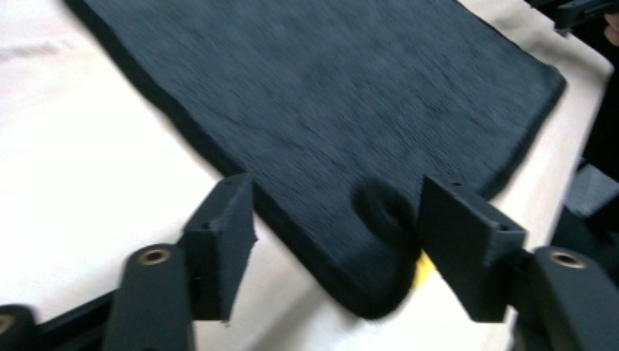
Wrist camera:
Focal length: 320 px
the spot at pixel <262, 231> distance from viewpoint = 14.5 cm
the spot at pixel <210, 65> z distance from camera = 19.4 cm
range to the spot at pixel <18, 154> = 13.0 cm
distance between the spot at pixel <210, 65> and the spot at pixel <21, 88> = 9.2 cm
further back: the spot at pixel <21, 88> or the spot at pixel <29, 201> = The spot at pixel <21, 88>
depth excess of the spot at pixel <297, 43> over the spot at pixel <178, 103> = 6.6 cm
